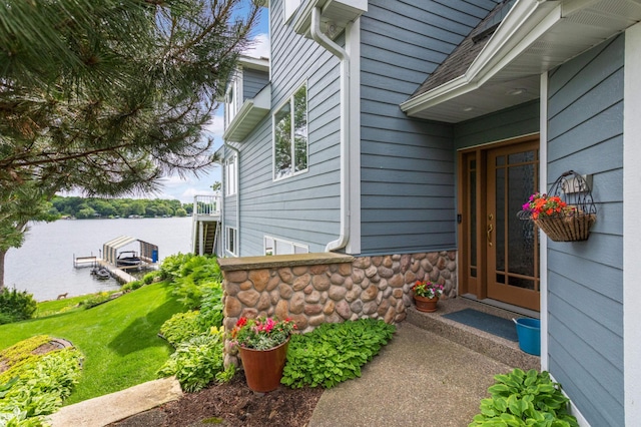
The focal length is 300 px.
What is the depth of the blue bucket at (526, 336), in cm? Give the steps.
Edge pixels: (526, 317), (526, 353)
Real size ≈ 33.2 cm
Size in pixels = 353 − 317 = 36 px
Distance from the camera = focal length × real size ÷ size in pixels = 300 × 33.2 ÷ 36 = 276.7 cm
